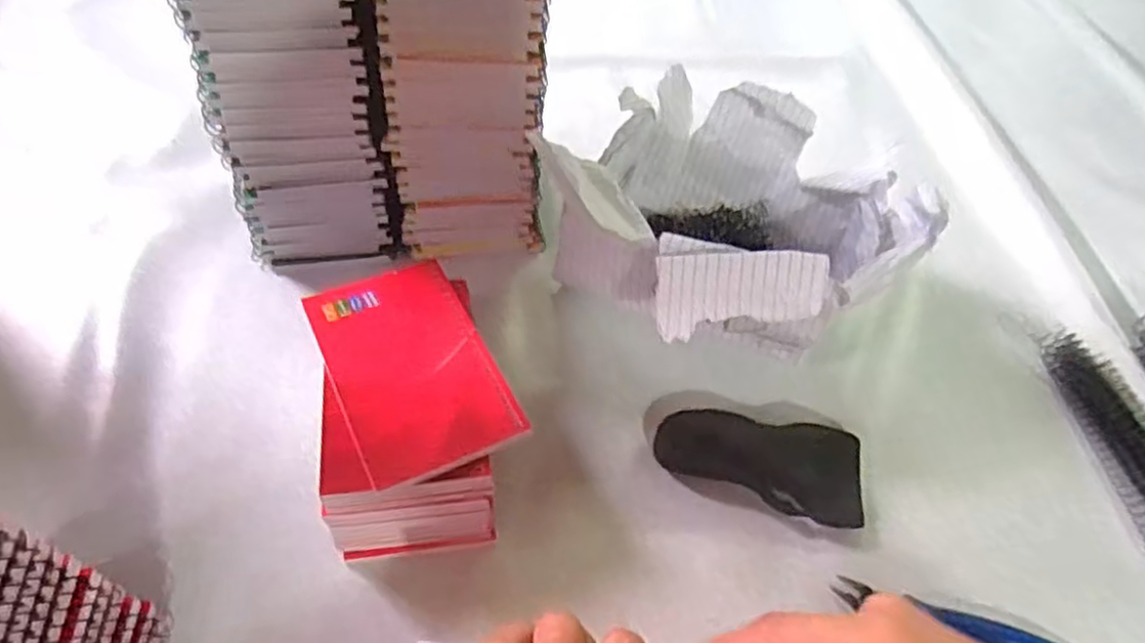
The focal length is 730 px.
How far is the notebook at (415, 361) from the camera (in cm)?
38.4
